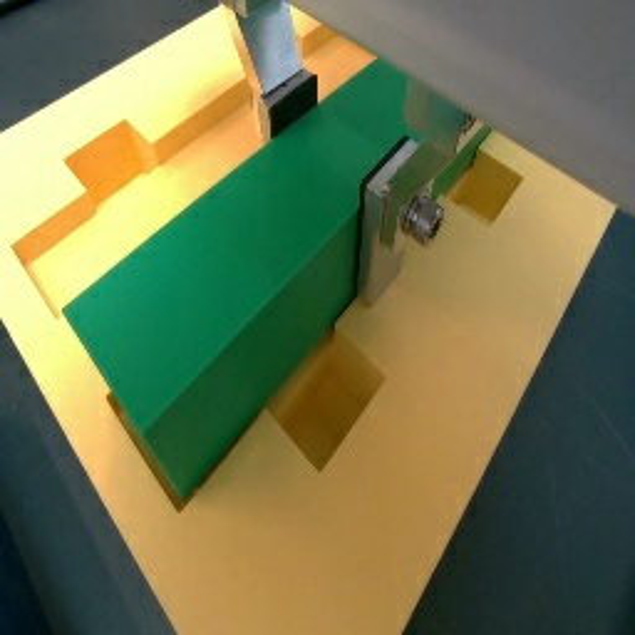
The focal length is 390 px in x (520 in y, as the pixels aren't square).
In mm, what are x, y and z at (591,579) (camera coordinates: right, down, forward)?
(108, 76, 147)

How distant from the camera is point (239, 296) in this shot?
98mm

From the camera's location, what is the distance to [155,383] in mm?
87

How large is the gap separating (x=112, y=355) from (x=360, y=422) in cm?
7.0

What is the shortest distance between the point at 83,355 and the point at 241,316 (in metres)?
0.069

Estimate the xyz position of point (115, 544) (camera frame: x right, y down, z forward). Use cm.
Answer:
(-7.8, 6.8, 15.4)

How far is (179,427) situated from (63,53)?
342 mm

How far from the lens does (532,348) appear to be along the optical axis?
130 millimetres

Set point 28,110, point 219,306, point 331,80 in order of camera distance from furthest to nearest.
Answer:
point 28,110 > point 331,80 > point 219,306

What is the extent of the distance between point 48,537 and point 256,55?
16.0 cm

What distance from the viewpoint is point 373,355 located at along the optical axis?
0.129 m

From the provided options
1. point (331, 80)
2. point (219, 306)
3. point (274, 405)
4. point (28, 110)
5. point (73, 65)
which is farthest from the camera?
point (73, 65)

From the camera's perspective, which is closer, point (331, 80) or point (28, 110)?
point (331, 80)

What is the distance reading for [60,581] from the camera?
0.486 feet

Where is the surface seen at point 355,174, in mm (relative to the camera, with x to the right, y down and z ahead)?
(14, -33, 120)

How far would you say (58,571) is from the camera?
149 mm

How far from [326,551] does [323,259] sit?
0.060m

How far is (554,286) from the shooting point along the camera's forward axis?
5.59 inches

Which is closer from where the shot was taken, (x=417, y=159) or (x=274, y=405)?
(x=417, y=159)

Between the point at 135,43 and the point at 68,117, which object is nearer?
the point at 68,117

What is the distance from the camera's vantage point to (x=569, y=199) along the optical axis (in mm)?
163

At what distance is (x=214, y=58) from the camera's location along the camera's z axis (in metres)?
0.213

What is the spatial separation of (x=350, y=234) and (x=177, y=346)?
0.182 ft
